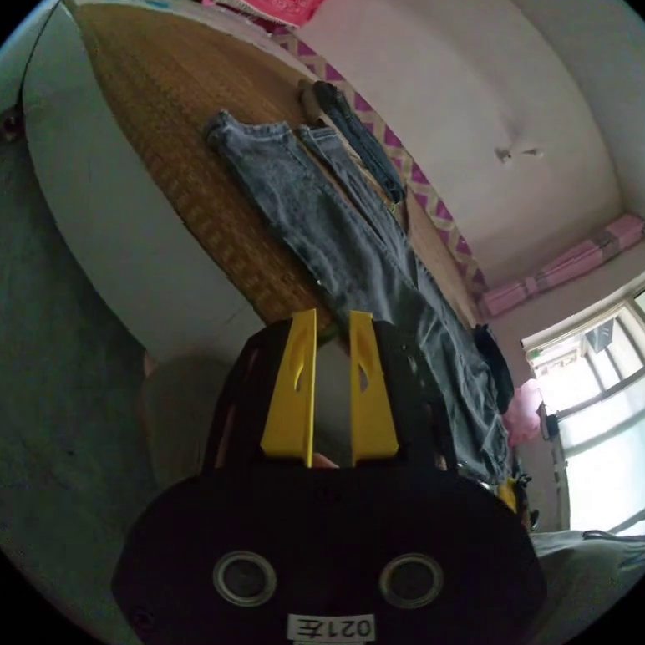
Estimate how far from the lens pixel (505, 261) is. 5.9 feet.
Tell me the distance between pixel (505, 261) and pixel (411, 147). 4.5 feet.
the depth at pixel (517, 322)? 5.3 feet.
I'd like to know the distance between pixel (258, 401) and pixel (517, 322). 7.6 feet.
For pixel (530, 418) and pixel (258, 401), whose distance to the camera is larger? Pixel (530, 418).
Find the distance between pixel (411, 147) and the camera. 4.8 feet.
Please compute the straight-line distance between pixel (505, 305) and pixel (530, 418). 4.0 feet.
